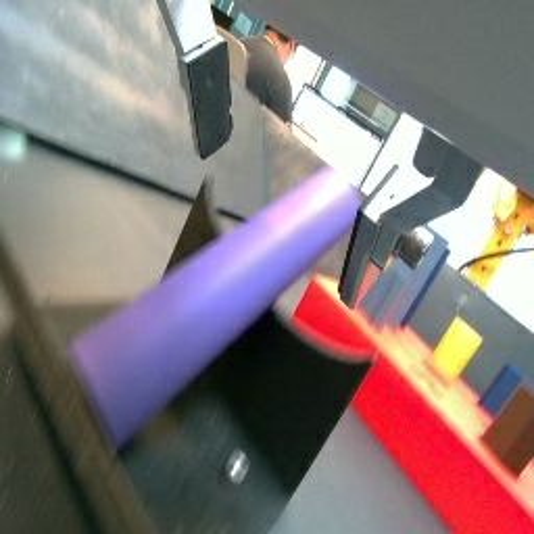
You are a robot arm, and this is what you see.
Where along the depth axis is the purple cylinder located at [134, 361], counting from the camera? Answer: Close to 10.5 centimeters.
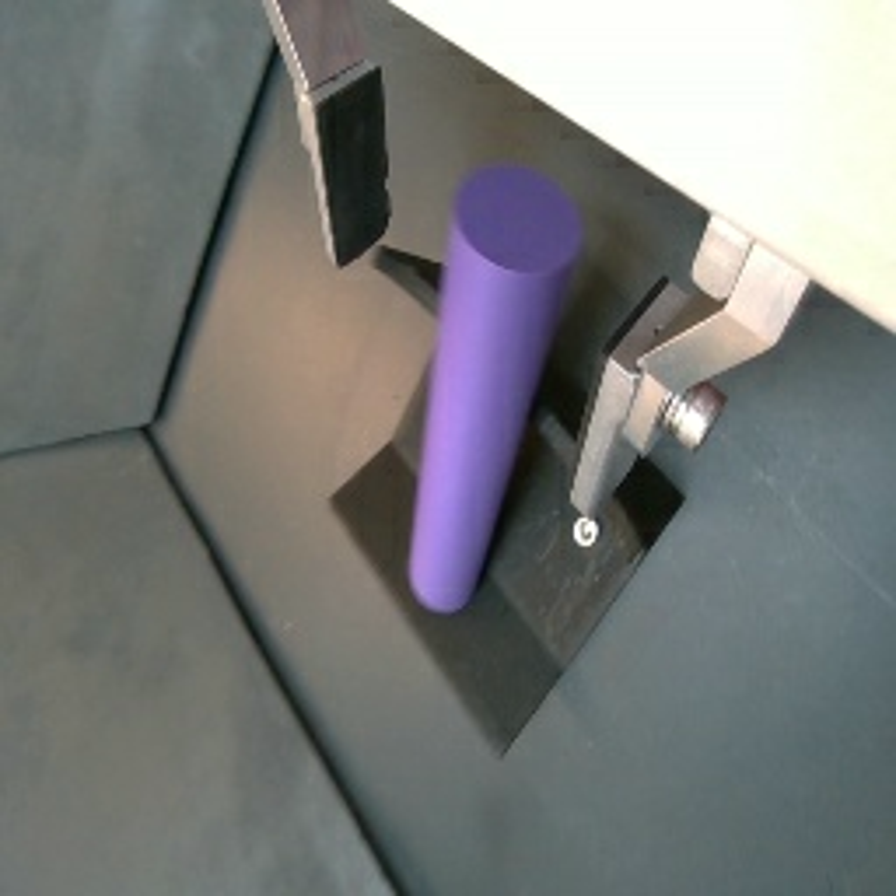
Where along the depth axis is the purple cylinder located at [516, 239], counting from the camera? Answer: Close to 13.0 centimeters.
